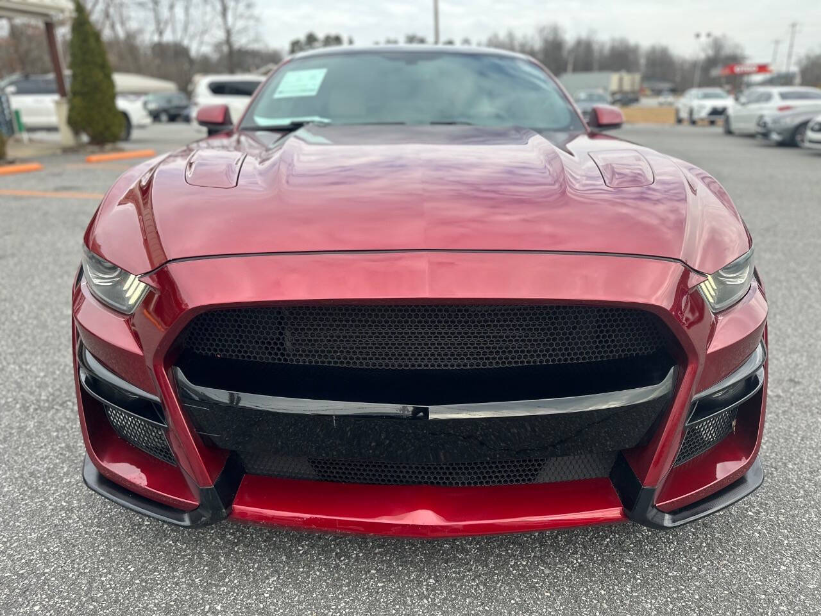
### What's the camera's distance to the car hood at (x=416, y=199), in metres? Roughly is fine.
2.43 metres

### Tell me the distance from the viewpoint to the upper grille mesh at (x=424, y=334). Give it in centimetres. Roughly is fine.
222 centimetres

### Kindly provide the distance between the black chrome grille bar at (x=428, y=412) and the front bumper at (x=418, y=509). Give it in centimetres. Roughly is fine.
27 centimetres

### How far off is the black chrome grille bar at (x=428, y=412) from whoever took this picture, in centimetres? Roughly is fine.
217 centimetres

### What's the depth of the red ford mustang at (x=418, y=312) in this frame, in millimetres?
2208 millimetres

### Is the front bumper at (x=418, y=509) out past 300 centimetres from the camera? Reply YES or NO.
NO

